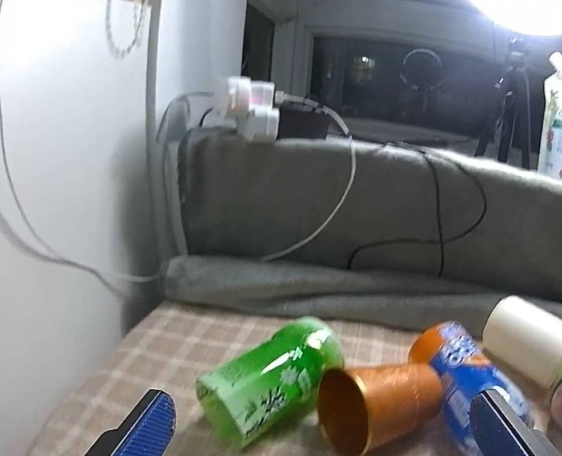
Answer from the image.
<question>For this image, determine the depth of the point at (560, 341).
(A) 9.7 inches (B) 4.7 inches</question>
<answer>(A)</answer>
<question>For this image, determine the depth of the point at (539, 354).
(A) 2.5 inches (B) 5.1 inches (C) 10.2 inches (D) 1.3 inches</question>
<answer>(C)</answer>
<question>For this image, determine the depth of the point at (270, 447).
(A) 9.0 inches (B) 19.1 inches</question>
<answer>(A)</answer>
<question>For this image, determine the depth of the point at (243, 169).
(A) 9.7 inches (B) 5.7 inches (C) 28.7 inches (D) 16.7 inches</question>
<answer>(D)</answer>
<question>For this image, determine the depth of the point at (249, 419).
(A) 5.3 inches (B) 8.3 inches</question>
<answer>(B)</answer>
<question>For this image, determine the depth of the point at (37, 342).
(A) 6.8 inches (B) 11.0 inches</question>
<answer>(B)</answer>
